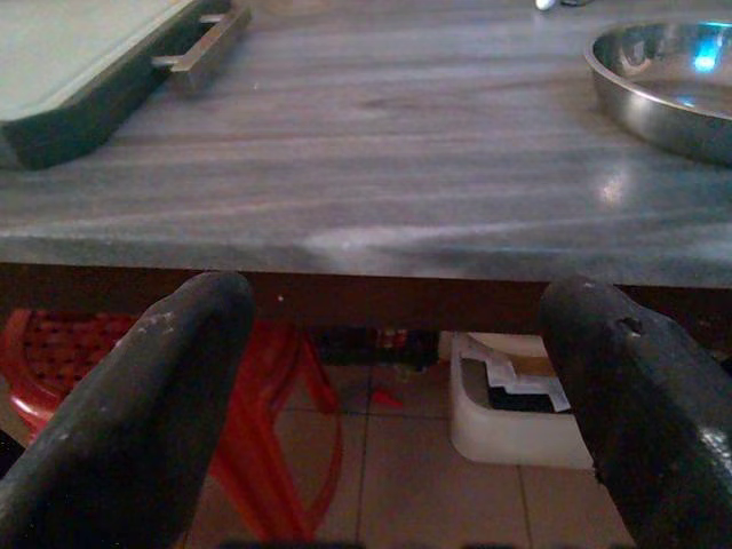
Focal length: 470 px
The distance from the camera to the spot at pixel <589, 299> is 8.7 cm.
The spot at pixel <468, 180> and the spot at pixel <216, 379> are 15.3 cm apart.
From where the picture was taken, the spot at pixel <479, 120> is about 24.3 cm away.
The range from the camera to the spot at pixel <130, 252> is 18.3 cm.
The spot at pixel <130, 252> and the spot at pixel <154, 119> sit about 10.5 cm from each other.
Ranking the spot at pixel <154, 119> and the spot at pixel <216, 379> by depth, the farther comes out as the spot at pixel <154, 119>.
